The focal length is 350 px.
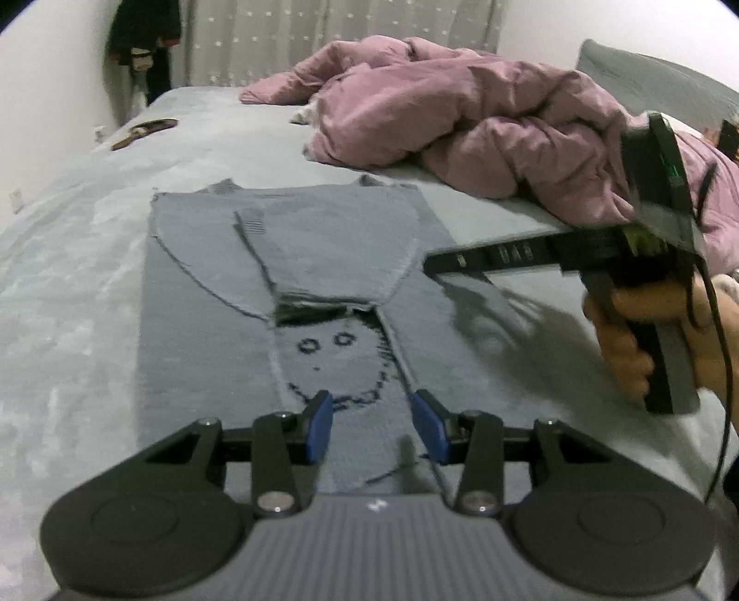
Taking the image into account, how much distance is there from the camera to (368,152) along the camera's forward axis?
1.469ft

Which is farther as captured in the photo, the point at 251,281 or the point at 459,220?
the point at 459,220

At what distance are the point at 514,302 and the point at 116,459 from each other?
30.6 centimetres

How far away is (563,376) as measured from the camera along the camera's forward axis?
221 millimetres

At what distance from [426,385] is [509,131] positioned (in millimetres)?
366

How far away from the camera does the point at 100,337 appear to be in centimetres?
18.4

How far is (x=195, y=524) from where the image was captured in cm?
4.7

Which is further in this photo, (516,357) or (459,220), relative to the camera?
(459,220)

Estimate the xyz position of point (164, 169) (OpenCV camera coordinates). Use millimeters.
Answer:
(-319, -223, 407)

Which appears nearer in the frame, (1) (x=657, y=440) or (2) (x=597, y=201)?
(1) (x=657, y=440)

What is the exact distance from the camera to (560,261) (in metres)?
0.16

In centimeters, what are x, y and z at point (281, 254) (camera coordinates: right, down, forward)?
(-7.3, -4.9, 25.5)

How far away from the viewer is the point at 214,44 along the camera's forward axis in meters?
1.45

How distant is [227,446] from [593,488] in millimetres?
94

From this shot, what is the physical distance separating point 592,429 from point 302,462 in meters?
0.20

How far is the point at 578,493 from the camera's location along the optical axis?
5.5 centimetres

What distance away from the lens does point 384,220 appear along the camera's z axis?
1.051 feet
